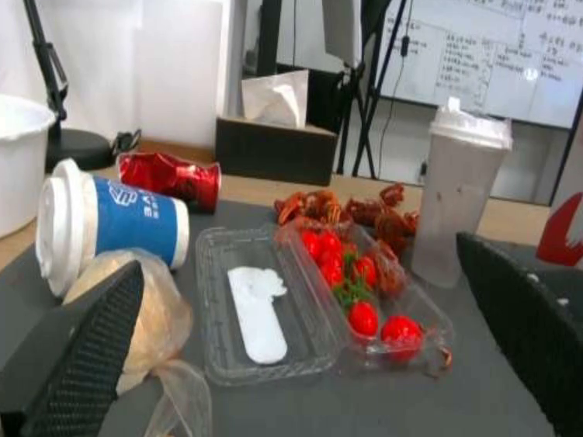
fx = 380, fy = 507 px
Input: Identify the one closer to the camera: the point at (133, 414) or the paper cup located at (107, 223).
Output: The point at (133, 414).
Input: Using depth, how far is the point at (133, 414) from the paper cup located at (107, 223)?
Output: Approx. 12.9 cm.
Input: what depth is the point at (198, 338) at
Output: Approx. 30.9 cm.
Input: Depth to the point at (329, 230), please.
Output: Approx. 48.2 cm.
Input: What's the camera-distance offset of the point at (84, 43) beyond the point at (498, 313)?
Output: Approx. 62.9 cm.
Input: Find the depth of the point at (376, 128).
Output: Approx. 281.2 cm.
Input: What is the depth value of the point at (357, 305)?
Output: Approx. 34.6 cm.
